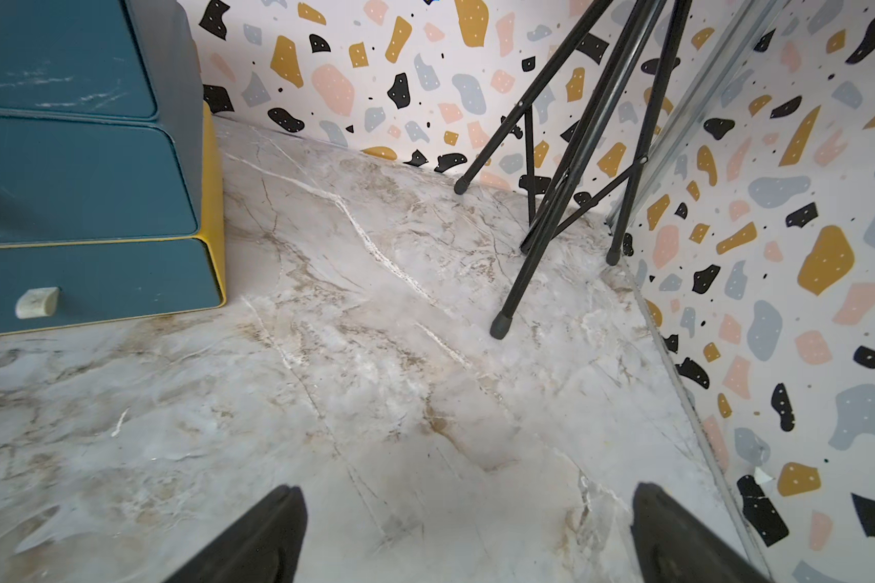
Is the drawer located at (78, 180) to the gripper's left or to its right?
Left
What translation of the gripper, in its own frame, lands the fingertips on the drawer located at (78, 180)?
Left: 8.5 inches; up: 2.4 inches; forward: 5.2 inches
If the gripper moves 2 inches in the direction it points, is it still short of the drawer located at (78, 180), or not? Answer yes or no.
Yes
